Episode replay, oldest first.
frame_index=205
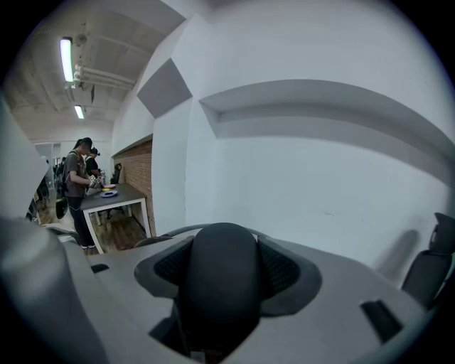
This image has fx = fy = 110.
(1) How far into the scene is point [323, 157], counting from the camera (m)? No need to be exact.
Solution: 0.32 m.
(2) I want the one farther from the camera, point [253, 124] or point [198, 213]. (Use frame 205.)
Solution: Point [198, 213].
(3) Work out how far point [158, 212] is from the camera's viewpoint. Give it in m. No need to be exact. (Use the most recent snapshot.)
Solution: 0.62 m.
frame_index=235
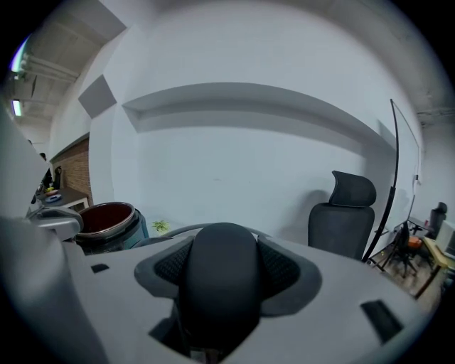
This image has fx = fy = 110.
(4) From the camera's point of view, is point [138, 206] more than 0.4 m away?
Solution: Yes.
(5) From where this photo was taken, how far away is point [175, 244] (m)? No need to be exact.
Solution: 0.08 m.
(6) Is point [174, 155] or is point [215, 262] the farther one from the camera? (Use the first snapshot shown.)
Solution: Point [174, 155].
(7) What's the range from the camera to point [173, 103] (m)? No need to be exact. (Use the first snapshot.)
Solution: 0.43 m.
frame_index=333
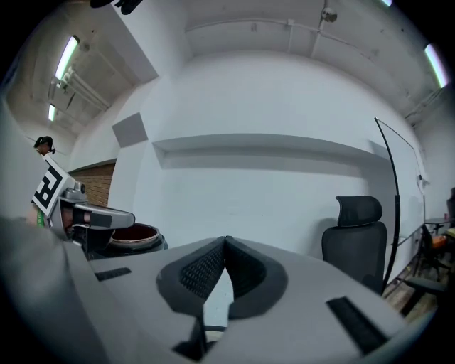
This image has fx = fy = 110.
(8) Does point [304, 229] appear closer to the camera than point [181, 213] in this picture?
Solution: Yes.
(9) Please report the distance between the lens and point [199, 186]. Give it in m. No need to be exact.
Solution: 0.68 m.
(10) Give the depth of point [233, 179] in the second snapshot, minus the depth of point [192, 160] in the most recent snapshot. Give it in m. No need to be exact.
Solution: -0.16 m.
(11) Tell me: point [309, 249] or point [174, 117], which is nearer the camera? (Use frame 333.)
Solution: Point [309, 249].
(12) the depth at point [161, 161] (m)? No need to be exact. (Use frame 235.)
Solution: 0.58 m.
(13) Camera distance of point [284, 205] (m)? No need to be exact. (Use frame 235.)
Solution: 0.57 m.
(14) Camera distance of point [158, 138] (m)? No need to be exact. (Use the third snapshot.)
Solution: 0.63 m.
